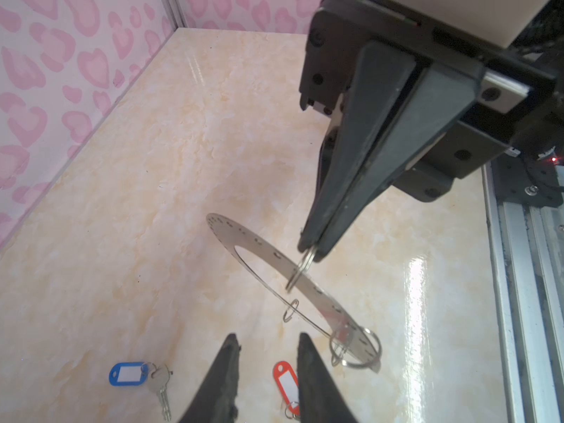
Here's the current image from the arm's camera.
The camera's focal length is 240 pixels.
Operator: Does nudging the orange-red-tagged key at x=285, y=377 on its left side, as the camera sees it, move it farther or closer, relative to the blue-tagged key at x=129, y=374?
Robot: farther
Operator: If a gripper meant to grasp the rightmost of the orange-red-tagged key at x=285, y=377 or the blue-tagged key at x=129, y=374 in the image slipped onto the other one, which did it end up grasping?
Robot: the blue-tagged key
